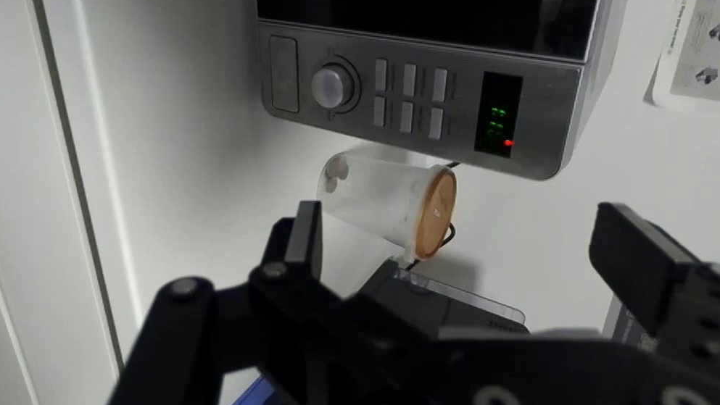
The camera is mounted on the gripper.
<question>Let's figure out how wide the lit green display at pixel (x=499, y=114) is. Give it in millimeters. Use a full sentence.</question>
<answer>For the lit green display at pixel (x=499, y=114), the width is 22 mm.</answer>
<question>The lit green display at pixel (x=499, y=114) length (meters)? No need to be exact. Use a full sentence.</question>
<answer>Taking its longest dimension, the lit green display at pixel (x=499, y=114) measures about 0.05 m.</answer>
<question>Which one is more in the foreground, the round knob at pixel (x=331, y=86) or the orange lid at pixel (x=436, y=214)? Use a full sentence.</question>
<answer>Of the orange lid at pixel (x=436, y=214) and the round knob at pixel (x=331, y=86), the one nearer the lens is the round knob.</answer>
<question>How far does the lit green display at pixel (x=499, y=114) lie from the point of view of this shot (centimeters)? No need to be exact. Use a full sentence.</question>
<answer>The lit green display at pixel (x=499, y=114) is at a depth of 31 cm.</answer>
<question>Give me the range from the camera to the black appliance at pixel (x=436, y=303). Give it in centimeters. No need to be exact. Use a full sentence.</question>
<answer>The black appliance at pixel (x=436, y=303) appears at a camera distance of 76 cm.</answer>
